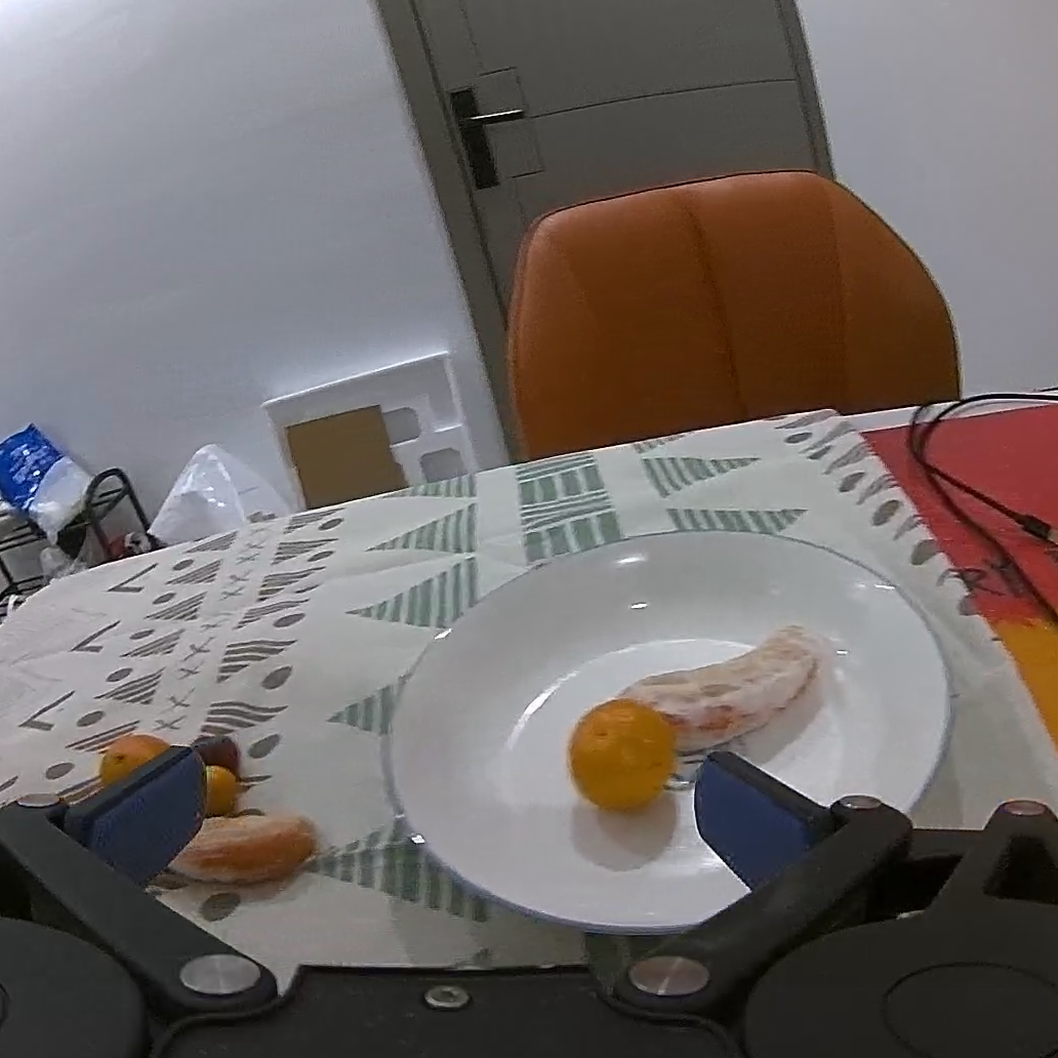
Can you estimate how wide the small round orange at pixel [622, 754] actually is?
Around 3.8 cm, I'd say.
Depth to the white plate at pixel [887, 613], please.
Maybe 26.3 cm.
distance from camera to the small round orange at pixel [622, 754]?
The depth is 24.9 cm.
